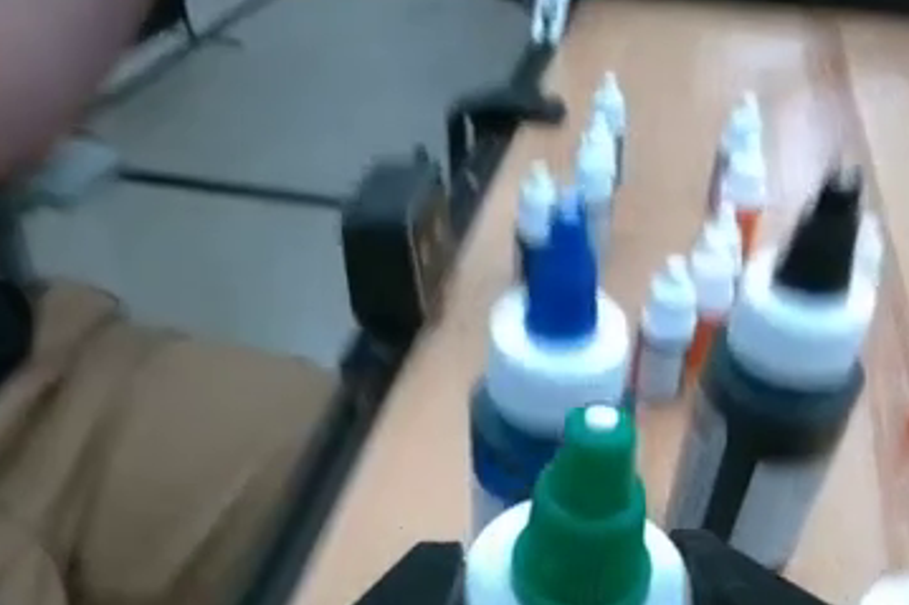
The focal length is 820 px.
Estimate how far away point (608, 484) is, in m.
0.079
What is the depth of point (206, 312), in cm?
164.7
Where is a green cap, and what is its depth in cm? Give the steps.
Position in the image: (581, 568)
Edge pixels: (530, 520), (644, 520)
Apparent size = 644 - 530 = 114 px
Physical size ~ 1.1 cm
Depth = focal length * physical size / apparent size = 820 * 1.1 / 114 = 7.9 cm
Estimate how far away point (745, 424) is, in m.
0.177
